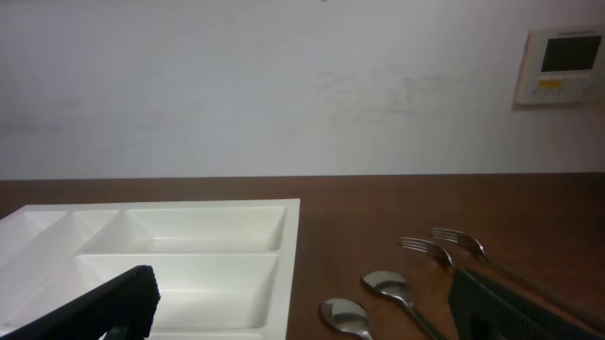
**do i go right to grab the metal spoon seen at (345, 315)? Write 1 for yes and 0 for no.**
1

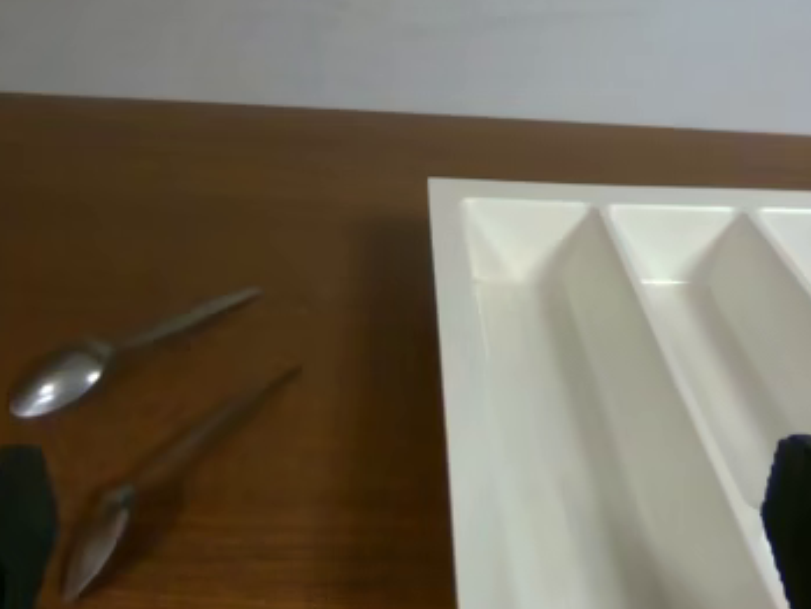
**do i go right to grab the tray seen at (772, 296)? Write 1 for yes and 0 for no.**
1

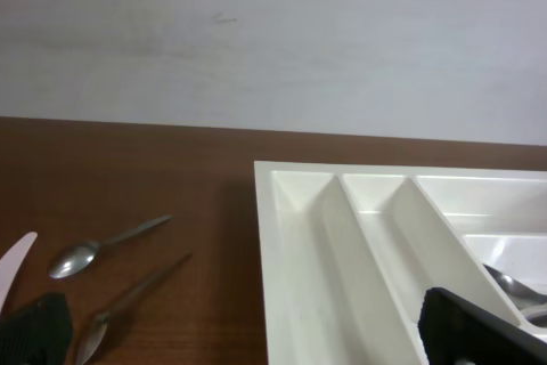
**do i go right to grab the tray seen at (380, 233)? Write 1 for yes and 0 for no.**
1

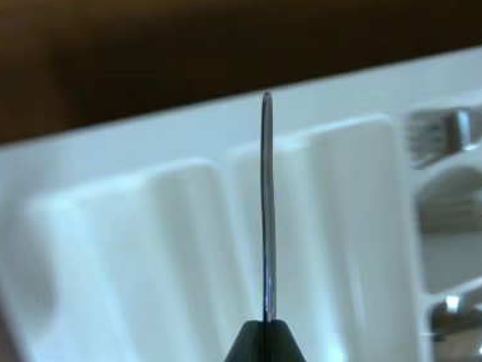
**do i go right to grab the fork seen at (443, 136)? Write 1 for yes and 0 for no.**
1

